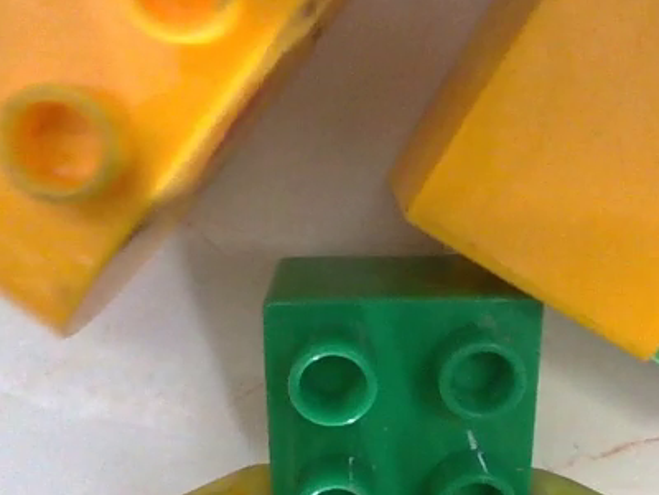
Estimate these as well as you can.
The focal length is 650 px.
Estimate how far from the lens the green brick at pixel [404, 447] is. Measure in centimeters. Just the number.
7.5

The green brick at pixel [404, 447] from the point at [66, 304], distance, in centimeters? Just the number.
4.0

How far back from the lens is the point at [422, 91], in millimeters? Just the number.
92

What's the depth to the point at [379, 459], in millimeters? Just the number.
75

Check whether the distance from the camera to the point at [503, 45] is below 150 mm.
Yes

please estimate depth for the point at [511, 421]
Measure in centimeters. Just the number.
7.4

